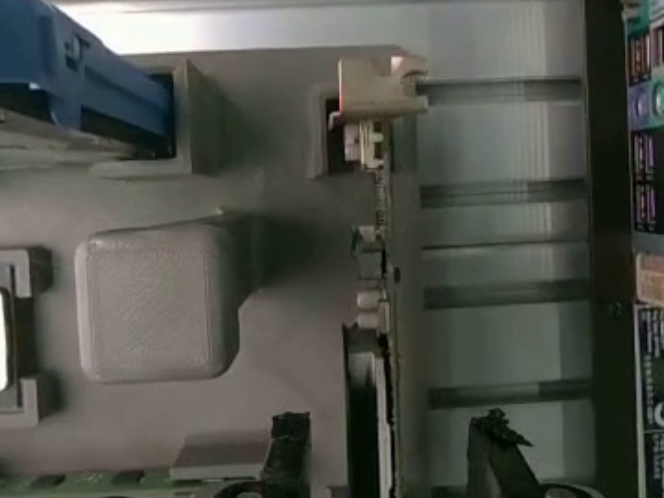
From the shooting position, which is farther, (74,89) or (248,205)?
(248,205)

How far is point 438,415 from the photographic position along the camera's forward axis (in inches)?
11.35

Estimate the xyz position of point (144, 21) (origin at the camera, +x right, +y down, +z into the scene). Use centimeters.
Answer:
(-7.2, -8.8, 27.9)

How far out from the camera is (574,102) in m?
0.28

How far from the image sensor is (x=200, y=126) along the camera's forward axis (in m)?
0.25

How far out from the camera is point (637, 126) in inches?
9.99

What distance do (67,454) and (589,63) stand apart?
245 mm

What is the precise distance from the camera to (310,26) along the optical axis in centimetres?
27.8

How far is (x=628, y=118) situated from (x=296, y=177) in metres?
0.12

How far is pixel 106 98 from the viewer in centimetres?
17.7

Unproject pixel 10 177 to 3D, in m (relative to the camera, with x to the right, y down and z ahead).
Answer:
(-0.121, -0.027, 0.276)

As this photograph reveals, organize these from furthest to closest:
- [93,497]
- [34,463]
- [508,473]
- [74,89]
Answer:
1. [34,463]
2. [93,497]
3. [74,89]
4. [508,473]

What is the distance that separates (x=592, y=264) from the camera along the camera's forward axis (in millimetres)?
267

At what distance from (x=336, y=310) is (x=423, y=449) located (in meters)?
0.07

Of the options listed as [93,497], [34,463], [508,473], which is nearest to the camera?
[508,473]

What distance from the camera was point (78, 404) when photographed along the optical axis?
28.3cm

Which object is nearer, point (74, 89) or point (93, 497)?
point (74, 89)

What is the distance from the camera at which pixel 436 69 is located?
0.28 m

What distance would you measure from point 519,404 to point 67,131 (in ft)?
0.67

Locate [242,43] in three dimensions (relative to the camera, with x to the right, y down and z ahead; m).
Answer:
(-0.034, -0.080, 0.279)

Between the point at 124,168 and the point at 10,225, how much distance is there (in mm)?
69

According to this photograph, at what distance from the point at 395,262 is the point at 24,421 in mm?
159

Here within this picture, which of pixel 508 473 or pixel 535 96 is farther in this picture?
pixel 535 96
